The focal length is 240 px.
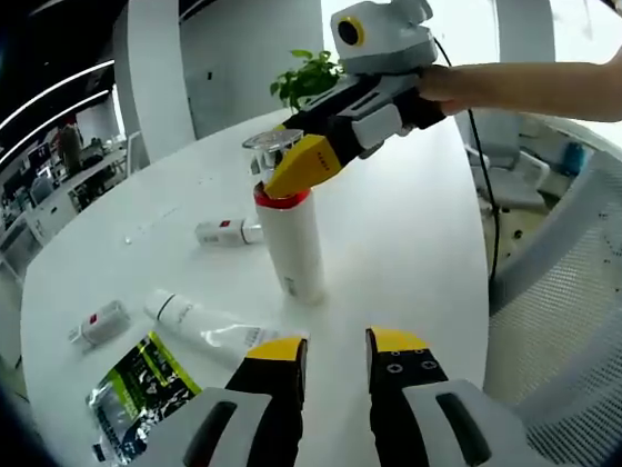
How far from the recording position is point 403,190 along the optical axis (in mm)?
402

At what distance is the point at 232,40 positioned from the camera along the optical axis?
2.108 meters

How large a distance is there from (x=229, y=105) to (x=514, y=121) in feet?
10.335

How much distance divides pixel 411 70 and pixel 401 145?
0.537 metres

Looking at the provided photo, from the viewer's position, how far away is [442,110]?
0.170m

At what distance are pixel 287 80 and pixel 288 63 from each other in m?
1.791

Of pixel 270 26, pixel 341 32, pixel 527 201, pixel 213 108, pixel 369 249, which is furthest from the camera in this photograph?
pixel 213 108

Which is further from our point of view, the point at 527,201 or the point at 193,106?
the point at 193,106

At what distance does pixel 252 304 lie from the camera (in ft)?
0.812

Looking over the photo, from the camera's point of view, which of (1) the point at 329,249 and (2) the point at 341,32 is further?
(1) the point at 329,249

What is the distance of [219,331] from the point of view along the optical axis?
0.659ft

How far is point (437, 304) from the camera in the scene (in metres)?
0.212

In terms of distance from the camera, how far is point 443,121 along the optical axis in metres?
0.897

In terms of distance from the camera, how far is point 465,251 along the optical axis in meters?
0.260

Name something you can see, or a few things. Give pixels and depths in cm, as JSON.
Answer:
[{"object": "upright white bottle", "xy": [291, 248], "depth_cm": 19.3}]

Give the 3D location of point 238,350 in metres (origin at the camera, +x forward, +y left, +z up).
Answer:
(0.186, 0.067, -0.105)

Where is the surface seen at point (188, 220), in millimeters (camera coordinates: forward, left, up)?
(409, 236, 22)

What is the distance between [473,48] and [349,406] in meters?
2.516
